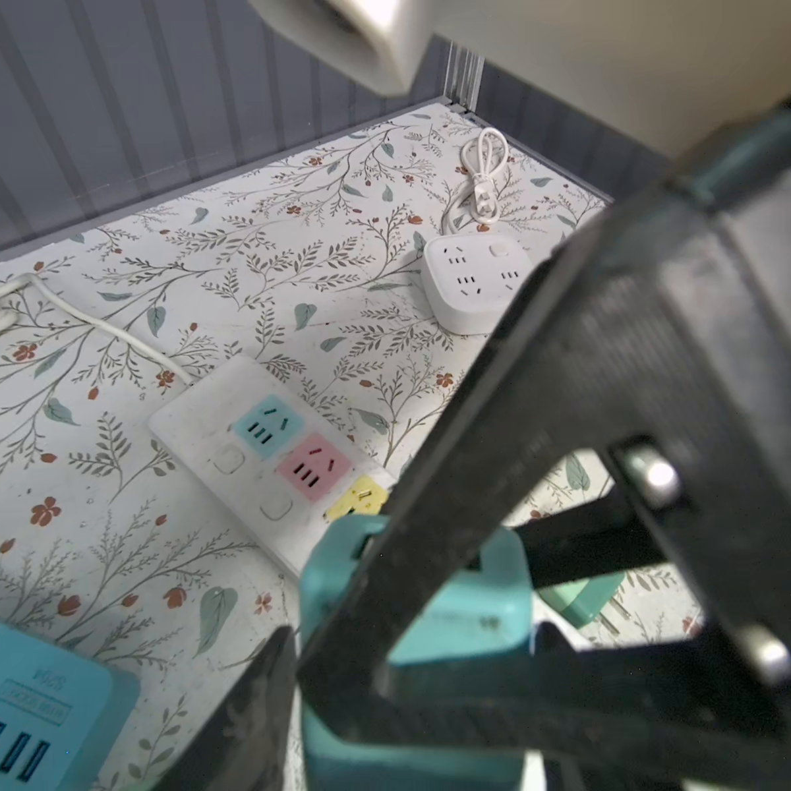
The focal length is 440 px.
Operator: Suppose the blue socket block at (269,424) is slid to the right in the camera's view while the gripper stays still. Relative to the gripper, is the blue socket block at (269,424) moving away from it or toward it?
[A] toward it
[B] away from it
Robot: [A] toward it
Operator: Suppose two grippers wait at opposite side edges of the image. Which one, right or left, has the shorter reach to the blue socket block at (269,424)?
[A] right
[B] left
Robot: [B] left
